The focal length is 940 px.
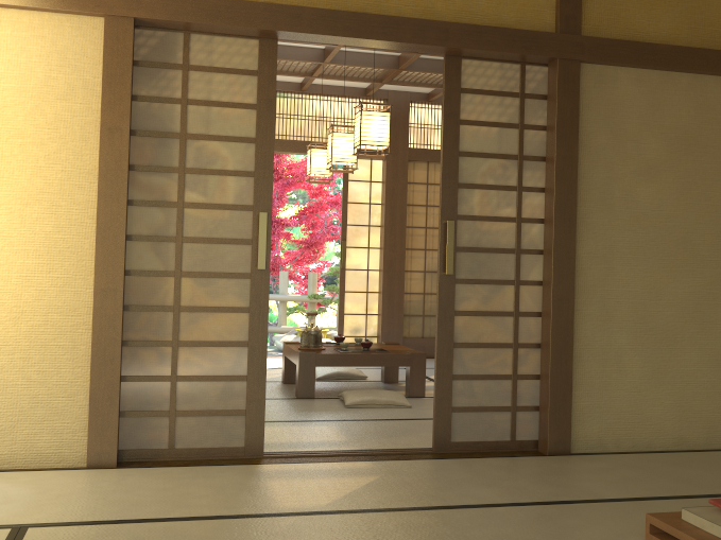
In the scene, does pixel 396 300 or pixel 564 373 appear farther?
pixel 396 300

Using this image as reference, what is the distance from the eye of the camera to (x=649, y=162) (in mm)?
5379

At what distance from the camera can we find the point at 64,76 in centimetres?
473

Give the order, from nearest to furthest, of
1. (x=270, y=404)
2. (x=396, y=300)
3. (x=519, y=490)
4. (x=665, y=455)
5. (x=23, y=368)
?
(x=519, y=490) < (x=23, y=368) < (x=665, y=455) < (x=270, y=404) < (x=396, y=300)

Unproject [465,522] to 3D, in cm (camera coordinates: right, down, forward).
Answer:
(42, 101, 379)

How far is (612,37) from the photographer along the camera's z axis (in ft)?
17.5

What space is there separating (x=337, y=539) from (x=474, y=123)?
2634 millimetres

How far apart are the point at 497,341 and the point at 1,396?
2588mm

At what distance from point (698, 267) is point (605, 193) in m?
0.74

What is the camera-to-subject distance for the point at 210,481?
4.47 metres

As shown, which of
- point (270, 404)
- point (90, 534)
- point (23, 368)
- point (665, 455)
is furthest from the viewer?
point (270, 404)

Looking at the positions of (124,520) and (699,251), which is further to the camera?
(699,251)

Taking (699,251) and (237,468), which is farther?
(699,251)

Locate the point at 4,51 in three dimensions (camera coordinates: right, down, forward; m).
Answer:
(-1.72, -1.06, 4.68)

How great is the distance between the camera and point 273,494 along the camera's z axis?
13.8 feet

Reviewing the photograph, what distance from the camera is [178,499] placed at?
13.5ft

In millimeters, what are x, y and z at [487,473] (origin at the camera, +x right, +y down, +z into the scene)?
(637, 1017, 4697)

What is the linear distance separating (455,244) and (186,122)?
1.60 metres

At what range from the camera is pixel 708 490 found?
4.39 metres

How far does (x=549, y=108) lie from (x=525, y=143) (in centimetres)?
24

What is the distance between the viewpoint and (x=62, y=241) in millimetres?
4744

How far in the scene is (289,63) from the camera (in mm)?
9117

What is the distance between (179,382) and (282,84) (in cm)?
584
